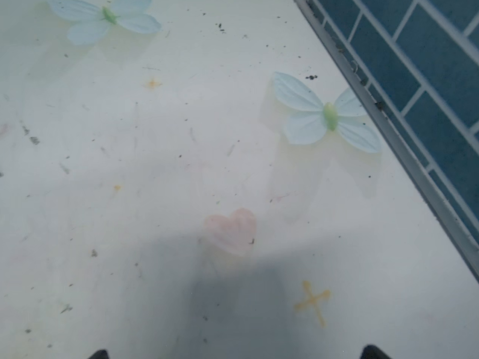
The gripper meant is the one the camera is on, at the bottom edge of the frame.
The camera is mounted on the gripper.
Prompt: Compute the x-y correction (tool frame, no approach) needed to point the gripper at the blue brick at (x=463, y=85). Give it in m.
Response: right 0.218 metres and up 0.081 metres

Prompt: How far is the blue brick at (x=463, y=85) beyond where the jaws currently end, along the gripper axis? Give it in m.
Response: about 0.204 metres

